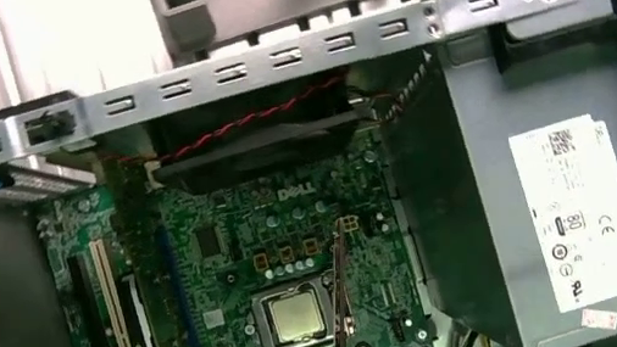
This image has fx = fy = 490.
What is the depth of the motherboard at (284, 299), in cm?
34.5
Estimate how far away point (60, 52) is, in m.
0.353
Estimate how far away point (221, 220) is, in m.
0.341
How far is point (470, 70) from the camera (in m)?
0.204
